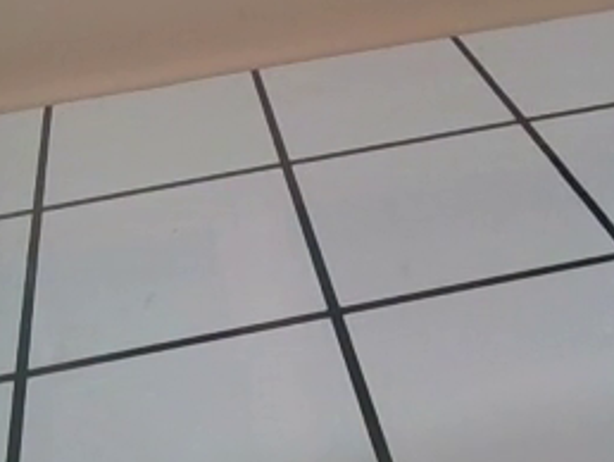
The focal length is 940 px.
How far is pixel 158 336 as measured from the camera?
0.983 ft

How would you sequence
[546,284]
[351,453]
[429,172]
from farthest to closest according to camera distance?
[429,172], [546,284], [351,453]

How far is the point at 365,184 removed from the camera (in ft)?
1.195

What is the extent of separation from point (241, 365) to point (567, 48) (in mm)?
253

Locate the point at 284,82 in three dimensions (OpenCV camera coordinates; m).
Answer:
(-0.011, -0.070, 0.450)

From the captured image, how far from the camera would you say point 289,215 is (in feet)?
1.155

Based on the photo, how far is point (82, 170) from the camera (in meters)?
0.398

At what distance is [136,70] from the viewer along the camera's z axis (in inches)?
18.98

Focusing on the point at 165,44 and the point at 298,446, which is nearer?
the point at 298,446

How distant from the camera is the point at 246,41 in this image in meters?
0.486

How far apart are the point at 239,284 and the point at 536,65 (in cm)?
19.7

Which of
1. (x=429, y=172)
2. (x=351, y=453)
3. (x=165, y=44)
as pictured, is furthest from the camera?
(x=165, y=44)

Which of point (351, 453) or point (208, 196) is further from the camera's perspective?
point (208, 196)

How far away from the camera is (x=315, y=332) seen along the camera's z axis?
29.2cm

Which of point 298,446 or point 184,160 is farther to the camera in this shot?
point 184,160

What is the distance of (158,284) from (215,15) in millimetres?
198

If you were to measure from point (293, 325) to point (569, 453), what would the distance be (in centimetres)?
9.6

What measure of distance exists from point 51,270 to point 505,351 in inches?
6.47

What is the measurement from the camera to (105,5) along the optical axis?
0.466m

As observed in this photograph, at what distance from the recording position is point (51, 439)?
0.265 metres

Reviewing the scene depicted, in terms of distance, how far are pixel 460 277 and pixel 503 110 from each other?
0.395ft

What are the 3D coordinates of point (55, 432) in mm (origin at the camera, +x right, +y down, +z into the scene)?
(-72, 58, 268)

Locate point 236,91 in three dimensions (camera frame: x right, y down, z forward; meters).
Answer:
(-0.033, -0.065, 0.448)
